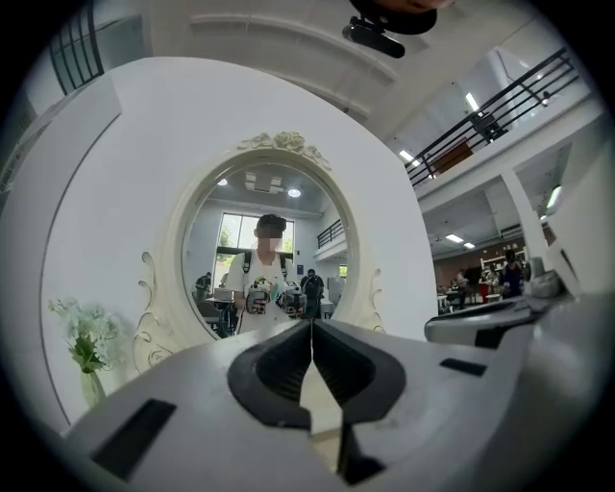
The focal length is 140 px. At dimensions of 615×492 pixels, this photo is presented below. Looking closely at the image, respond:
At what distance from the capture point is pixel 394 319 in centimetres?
42.8

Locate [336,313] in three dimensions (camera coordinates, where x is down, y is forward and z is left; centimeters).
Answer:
(17.8, 36.2, -7.4)

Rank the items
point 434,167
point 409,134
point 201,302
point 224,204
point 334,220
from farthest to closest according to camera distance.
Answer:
1. point 409,134
2. point 434,167
3. point 334,220
4. point 224,204
5. point 201,302

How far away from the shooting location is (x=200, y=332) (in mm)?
228

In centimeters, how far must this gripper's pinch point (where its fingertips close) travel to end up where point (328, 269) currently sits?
29.6

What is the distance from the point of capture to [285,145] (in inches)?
15.83

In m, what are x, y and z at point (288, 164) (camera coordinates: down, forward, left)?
(-0.279, 0.448, 0.068)

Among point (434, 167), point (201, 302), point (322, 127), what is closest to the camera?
point (201, 302)

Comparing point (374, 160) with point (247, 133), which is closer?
point (247, 133)

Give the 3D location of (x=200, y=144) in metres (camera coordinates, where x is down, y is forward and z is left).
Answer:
(-0.313, 0.324, 0.330)

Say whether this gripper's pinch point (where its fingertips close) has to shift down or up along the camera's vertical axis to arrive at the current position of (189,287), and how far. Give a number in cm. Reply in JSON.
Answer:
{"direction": "down", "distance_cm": 3.7}

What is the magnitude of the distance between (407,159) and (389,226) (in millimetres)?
5738

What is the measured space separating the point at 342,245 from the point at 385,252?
182 mm

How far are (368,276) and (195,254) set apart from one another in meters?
0.455

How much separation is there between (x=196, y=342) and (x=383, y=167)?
1048 mm

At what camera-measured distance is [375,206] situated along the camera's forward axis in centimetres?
53.6

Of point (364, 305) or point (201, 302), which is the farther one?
point (364, 305)

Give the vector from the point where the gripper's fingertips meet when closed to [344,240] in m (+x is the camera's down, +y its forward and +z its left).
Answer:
(-0.073, 0.333, -0.103)

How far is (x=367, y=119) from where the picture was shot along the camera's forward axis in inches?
132.72

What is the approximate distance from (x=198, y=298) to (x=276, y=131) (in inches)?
20.78

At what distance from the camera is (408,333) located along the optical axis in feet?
1.492

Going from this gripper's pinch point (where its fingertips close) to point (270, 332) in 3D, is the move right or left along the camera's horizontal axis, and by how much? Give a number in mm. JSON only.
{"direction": "left", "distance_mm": 32}

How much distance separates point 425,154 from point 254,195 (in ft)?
11.909

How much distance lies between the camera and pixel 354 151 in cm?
61.4

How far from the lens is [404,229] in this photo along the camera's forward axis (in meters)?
0.609

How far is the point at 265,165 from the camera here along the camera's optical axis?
41.9cm

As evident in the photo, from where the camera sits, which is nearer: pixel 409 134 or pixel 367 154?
pixel 367 154
